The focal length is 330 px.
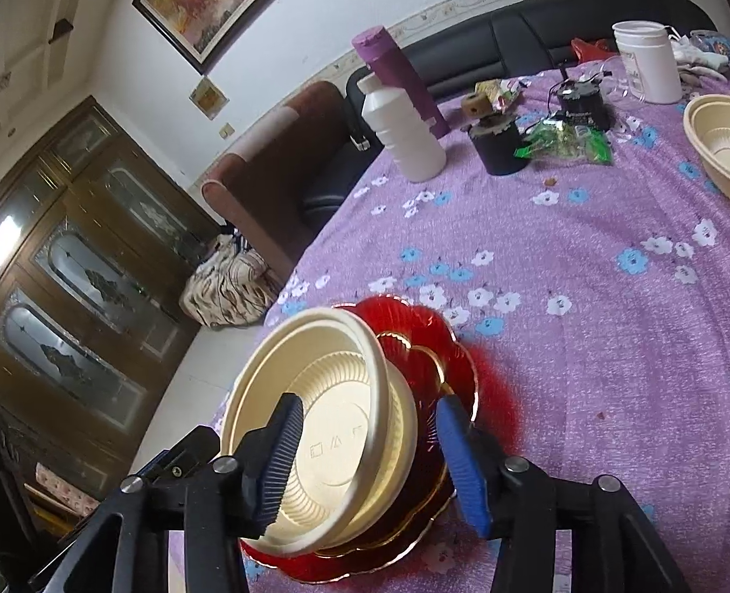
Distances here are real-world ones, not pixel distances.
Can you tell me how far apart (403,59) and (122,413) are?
3.200 metres

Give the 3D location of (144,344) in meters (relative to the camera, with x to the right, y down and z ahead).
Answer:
(-2.039, 0.413, 2.551)

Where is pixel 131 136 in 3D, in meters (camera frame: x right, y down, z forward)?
(-2.396, -1.693, 2.499)

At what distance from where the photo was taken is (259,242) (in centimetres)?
142.6

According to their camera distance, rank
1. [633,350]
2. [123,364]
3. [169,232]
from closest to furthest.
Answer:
[633,350] < [123,364] < [169,232]

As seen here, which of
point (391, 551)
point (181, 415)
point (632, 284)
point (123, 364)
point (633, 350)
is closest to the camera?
point (391, 551)

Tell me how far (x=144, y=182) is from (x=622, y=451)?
3.631 metres

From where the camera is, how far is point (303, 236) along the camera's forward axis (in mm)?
1500

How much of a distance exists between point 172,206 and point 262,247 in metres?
2.183

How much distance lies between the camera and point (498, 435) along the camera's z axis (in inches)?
6.88

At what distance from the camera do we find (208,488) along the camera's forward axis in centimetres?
6.5

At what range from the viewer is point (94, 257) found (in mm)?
2210

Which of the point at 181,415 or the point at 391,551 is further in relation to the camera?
the point at 181,415

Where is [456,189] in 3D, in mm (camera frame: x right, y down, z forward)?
(109, -129, 372)

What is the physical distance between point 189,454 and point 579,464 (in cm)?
20.7

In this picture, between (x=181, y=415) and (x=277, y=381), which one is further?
(x=181, y=415)

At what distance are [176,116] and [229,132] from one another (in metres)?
0.594

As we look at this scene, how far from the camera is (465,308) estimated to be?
0.253 meters

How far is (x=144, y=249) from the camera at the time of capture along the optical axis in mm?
2645

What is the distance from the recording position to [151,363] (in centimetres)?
256.9

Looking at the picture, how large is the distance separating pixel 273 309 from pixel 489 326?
0.282m

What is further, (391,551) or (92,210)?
(92,210)

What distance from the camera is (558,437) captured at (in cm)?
15.2
